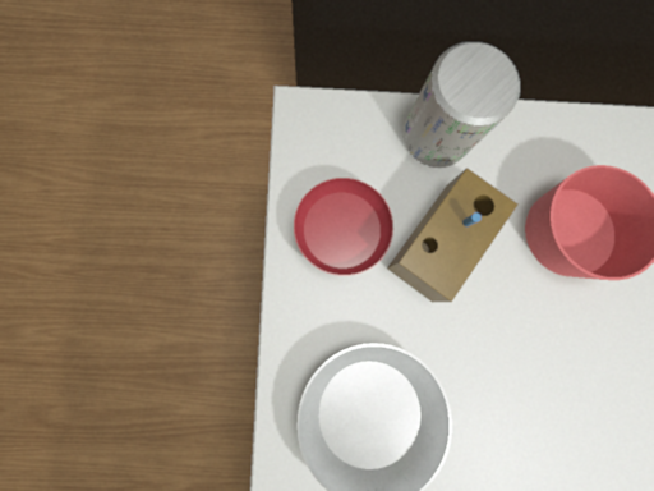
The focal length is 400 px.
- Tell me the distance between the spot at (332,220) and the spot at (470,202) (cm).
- 13.3 cm
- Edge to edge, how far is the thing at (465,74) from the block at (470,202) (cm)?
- 1.8 cm
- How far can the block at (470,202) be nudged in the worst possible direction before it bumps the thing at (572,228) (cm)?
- 3.0 cm
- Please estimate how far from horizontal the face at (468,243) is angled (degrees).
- 0 deg
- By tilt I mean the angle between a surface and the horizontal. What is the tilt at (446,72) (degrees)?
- 1 deg
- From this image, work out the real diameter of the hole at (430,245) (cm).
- 1.5 cm
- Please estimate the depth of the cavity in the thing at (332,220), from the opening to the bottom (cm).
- 1.9 cm
